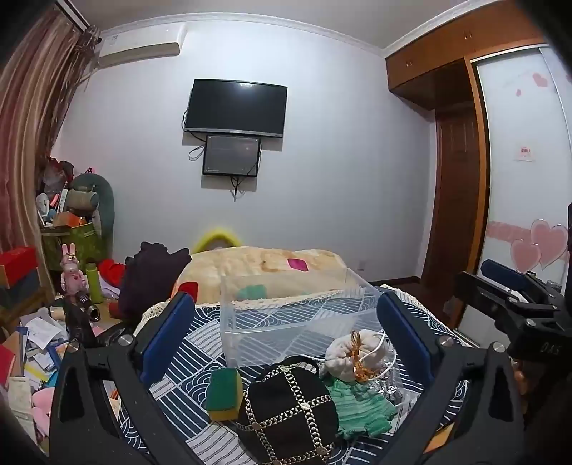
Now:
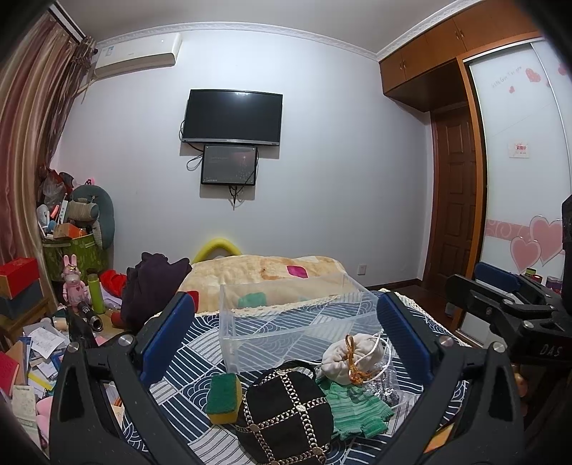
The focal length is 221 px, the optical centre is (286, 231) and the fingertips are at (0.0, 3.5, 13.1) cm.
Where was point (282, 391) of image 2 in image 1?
[286, 388]
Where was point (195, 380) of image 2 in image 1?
[194, 374]
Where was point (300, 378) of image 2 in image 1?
[305, 375]
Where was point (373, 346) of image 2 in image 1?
[379, 343]
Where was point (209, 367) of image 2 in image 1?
[208, 361]
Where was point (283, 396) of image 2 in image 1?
[287, 393]
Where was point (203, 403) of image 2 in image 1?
[202, 398]
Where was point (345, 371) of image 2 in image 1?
[349, 367]
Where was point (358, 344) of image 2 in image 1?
[363, 340]
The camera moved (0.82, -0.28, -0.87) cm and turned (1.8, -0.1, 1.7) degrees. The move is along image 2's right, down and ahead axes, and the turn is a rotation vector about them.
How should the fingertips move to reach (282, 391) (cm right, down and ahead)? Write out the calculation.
Match in image 1: (286, 388)
Lens distortion: too large to triangulate
Depth ≈ 17.2 cm
Right of the camera ≈ -0.4 cm
Down from the camera ≈ 15.4 cm
From the fingertips = (right, down, depth) - fingertips = (-0.4, 15.4, 17.2) - (0.0, 3.5, 13.1) = (-0.4, 11.9, 4.1) cm
Between the fingers? no
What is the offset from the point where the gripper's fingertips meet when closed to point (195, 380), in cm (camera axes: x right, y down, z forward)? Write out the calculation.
Match in image 1: (194, 374)
Lens distortion: too large to triangulate
Depth ≈ 24.0 cm
Right of the camera ≈ -12.9 cm
Down from the camera ≈ 21.0 cm
From the fingertips = (right, down, depth) - fingertips = (-12.9, 21.0, 24.0) - (0.0, 3.5, 13.1) = (-12.9, 17.5, 10.9) cm
Between the fingers? no
